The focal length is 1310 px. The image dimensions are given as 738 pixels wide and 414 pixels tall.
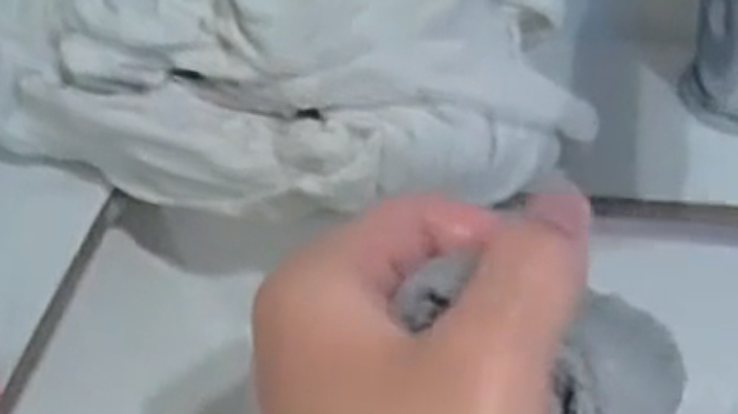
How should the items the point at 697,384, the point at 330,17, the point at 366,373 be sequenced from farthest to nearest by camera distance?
the point at 697,384 > the point at 330,17 > the point at 366,373

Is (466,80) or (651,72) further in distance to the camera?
(651,72)

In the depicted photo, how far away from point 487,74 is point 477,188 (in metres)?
0.037

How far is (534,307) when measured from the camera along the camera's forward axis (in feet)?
0.923

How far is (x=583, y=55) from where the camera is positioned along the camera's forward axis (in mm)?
495

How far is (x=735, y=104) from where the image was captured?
0.465 metres

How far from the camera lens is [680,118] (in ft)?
1.540

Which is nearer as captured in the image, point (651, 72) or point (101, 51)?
point (101, 51)

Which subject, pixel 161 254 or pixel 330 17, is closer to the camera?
pixel 330 17

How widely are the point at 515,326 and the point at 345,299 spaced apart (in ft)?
0.129

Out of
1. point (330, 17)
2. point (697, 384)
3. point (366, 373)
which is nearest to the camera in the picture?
point (366, 373)

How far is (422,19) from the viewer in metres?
0.398

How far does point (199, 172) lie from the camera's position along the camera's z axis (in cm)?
41.9

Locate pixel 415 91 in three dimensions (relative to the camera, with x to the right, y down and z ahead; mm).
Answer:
(14, -36, 403)

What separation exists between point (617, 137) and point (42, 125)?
7.88 inches

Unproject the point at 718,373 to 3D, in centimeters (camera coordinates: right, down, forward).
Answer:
(12.7, 6.1, 48.3)

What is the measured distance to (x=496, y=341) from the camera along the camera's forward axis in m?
0.277

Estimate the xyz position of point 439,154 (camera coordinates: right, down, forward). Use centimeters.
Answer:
(2.2, -1.6, 40.4)

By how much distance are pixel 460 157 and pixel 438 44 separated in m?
0.036

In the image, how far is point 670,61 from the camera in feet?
1.612

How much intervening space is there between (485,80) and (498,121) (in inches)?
0.58

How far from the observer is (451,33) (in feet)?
1.316
